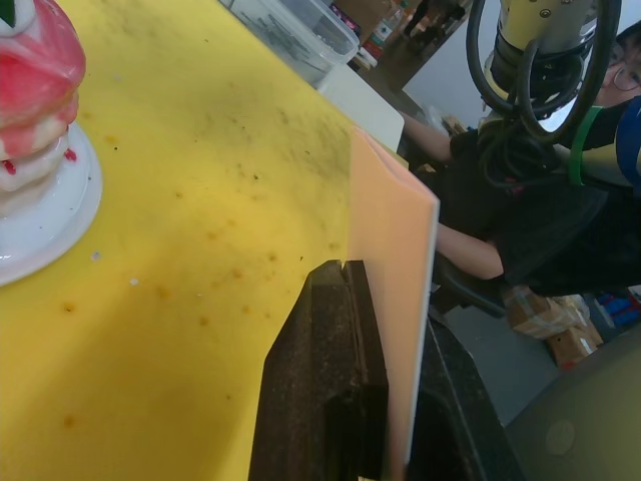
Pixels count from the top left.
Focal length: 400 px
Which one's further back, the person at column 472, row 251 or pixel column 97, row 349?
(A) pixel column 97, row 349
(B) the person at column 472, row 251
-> (B)
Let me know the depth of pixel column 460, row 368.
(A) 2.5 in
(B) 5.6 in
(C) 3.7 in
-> (A)
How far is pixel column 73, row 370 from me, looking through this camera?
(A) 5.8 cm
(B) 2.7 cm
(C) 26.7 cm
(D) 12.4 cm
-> (D)
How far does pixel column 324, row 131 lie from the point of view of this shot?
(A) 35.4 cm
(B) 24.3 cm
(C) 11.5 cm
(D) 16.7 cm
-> (A)
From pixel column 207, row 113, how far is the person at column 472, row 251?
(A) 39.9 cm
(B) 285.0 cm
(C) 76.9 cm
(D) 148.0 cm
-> (C)
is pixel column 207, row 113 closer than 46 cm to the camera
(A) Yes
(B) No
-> (A)
